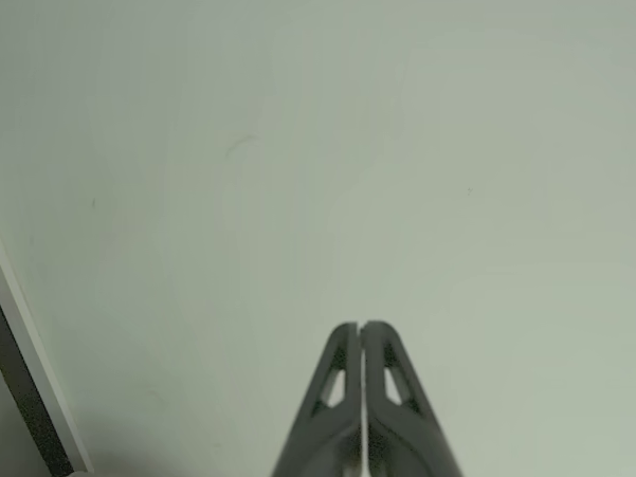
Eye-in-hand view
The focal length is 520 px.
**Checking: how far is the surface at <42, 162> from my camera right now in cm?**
59.0 cm

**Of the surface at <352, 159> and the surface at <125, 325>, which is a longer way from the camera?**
the surface at <125, 325>

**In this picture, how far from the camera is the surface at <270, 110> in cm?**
54.3 cm

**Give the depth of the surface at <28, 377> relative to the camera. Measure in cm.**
72.6 cm

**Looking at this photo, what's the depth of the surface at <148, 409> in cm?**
74.7 cm

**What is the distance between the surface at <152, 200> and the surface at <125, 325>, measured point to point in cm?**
18.8 cm

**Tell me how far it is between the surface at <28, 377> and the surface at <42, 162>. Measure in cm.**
32.7 cm

